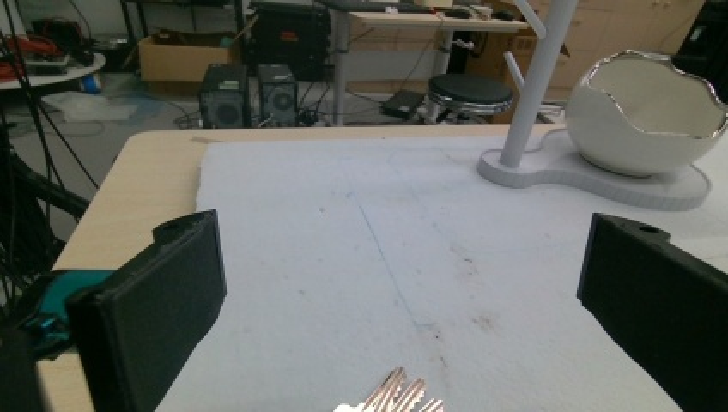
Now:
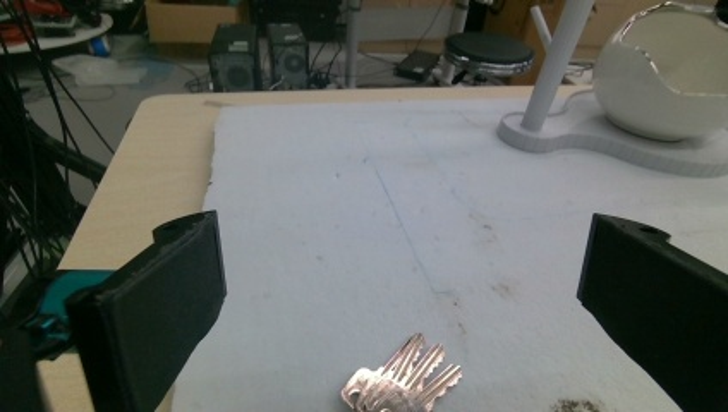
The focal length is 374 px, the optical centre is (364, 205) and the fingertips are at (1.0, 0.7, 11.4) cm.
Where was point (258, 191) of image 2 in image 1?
[242, 225]
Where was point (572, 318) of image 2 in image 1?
[552, 350]
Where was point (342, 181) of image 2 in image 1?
[326, 215]
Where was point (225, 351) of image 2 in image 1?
[203, 387]
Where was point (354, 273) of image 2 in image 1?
[336, 307]
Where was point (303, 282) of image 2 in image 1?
[284, 316]
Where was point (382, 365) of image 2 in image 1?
[363, 401]
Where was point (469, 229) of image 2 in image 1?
[450, 262]
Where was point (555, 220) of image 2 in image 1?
[534, 253]
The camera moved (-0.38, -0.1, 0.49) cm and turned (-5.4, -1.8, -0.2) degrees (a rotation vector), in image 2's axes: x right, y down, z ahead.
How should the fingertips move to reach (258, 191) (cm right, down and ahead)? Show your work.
In image 1: (242, 225)
Lens distortion: small
Corrected for the turn = (242, 225) rotated by (5.4, 1.8, 0.2) degrees = (255, 189)
Shift in x = 255 − 258 = -3 px, too small to triangulate
Estimated depth ≈ 28.0 cm
Right of the camera = (x − centre x) × depth ÷ focal length = (258 − 364) × 28.0 ÷ 374 = -7.9 cm
Down from the camera = (y − centre y) × depth ÷ focal length = (191 − 205) × 28.0 ÷ 374 = -1.0 cm
Offset = (right, down, depth) − fingertips = (-7.9, -1.0, 28.0) − (1.0, 0.7, 11.4) = (-8.9, -1.7, 16.6) cm
Would closing now pinch that exact spot? no
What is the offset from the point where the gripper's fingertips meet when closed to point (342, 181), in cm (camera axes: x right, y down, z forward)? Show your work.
In image 1: (326, 215)
Lens distortion: small
Corrected for the turn = (326, 215) rotated by (5.4, 1.8, 0.2) degrees = (338, 180)
Shift in x = 338 − 342 = -4 px, too small to triangulate
Estimated depth ≈ 29.9 cm
Right of the camera = (x − centre x) × depth ÷ focal length = (342 − 364) × 29.9 ÷ 374 = -1.8 cm
Down from the camera = (y − centre y) × depth ÷ focal length = (181 − 205) × 29.9 ÷ 374 = -1.9 cm
Offset = (right, down, depth) − fingertips = (-1.8, -1.9, 29.9) − (1.0, 0.7, 11.4) = (-2.8, -2.6, 18.5) cm
Would closing now pinch that exact spot? no
